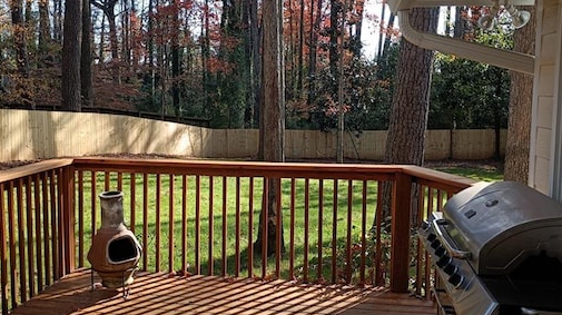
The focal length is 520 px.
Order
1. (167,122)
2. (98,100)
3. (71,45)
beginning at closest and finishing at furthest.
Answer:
(71,45)
(167,122)
(98,100)

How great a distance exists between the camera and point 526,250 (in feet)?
5.24

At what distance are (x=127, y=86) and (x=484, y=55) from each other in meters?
16.4

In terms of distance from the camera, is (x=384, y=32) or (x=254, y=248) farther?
(x=384, y=32)

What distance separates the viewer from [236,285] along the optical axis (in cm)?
375

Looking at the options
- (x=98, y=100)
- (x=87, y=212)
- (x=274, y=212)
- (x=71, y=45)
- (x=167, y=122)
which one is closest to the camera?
(x=274, y=212)

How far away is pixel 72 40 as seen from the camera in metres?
12.0

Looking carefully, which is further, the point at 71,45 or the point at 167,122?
the point at 167,122

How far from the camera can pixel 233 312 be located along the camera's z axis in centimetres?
329

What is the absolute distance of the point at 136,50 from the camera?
1811 centimetres

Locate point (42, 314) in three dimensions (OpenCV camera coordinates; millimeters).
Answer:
(-1460, 962, 3166)

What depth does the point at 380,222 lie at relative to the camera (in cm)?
366

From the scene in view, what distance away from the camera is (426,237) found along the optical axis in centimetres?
232

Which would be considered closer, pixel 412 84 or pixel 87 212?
pixel 412 84

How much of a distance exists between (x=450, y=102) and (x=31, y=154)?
1105 centimetres

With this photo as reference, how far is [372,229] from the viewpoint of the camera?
611 cm

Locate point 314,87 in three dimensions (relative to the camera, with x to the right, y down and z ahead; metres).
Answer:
(0.99, -2.08, 15.54)

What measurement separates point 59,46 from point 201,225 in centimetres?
1148

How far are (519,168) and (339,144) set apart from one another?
773 centimetres

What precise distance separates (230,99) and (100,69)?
5.04 metres

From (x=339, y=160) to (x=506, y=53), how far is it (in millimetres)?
10146

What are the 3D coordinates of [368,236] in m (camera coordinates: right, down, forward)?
(1.04, 0.94, 6.30)

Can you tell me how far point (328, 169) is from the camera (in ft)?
12.0
